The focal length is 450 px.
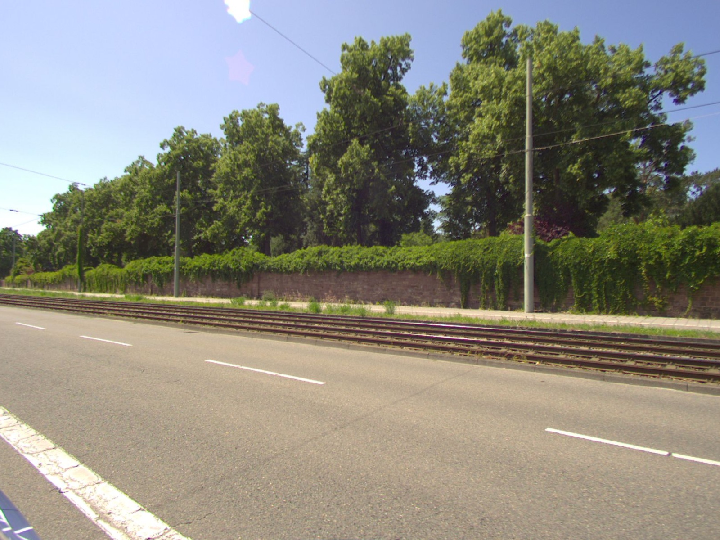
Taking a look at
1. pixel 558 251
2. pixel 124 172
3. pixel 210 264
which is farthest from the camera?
pixel 124 172

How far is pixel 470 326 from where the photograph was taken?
15323mm

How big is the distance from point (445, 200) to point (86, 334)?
25.1 metres

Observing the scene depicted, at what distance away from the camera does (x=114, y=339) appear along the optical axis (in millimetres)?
11405

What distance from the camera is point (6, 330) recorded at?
13673 millimetres

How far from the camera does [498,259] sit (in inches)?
789

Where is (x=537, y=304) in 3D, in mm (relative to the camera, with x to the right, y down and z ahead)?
(7486, 1429, 19349)

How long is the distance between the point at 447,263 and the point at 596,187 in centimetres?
857

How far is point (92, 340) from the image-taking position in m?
11.0

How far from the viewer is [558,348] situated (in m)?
9.98

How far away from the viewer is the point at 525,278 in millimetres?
19075

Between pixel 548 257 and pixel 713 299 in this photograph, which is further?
pixel 548 257

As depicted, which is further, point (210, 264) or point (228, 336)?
point (210, 264)

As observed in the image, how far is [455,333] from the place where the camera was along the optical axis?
13.1 m

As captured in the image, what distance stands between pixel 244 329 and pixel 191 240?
29.5 meters

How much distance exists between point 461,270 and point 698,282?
28.4 ft

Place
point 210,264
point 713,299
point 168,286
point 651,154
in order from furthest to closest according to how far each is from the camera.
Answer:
point 168,286 > point 210,264 > point 651,154 > point 713,299

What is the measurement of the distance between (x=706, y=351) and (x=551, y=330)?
427 cm

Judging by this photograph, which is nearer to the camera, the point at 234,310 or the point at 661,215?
the point at 234,310

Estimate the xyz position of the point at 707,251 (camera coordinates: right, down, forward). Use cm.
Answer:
(1169, -62, 1562)

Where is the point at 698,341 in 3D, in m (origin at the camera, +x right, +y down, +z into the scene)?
(8.50, 1.74, 11.64)

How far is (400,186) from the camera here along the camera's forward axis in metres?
26.4

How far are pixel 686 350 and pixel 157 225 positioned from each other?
39525 mm
